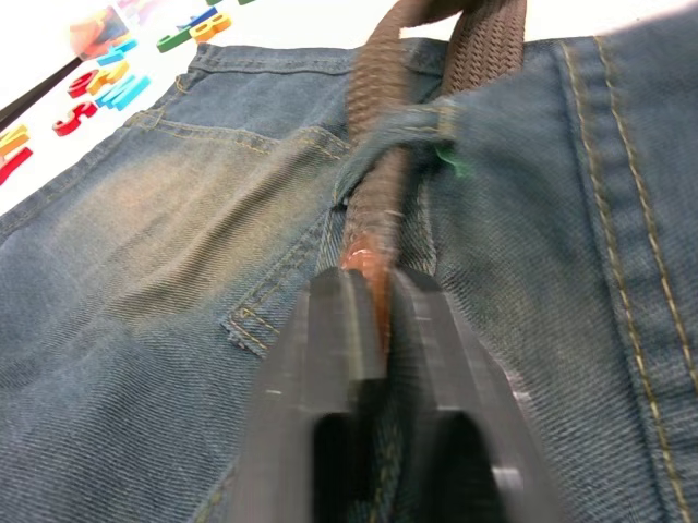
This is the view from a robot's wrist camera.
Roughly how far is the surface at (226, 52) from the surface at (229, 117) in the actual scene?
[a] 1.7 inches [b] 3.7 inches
[b] 3.7 inches
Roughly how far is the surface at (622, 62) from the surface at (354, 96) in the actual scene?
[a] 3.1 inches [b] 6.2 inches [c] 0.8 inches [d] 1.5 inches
[a] 3.1 inches
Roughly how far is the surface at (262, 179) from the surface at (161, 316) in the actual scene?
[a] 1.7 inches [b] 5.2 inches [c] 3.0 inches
[c] 3.0 inches
